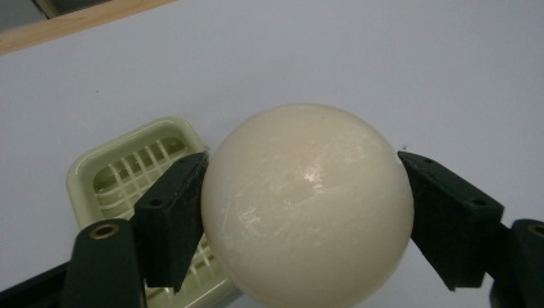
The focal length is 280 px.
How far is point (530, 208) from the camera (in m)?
0.20
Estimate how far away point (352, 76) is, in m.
0.26
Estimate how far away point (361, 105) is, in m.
0.25
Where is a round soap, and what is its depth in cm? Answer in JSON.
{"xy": [308, 203], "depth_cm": 7.2}
